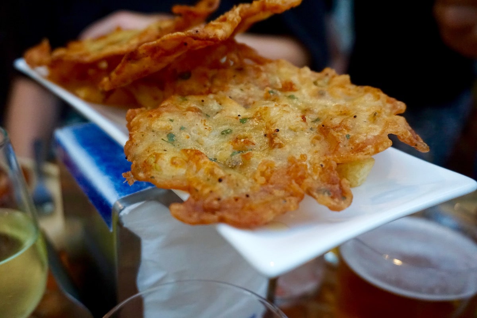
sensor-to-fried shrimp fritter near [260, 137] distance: 247 mm
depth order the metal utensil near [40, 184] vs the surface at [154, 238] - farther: The metal utensil near [40, 184]
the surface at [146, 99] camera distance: 287 mm
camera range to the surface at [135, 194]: 256 mm
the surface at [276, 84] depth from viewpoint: 279 mm
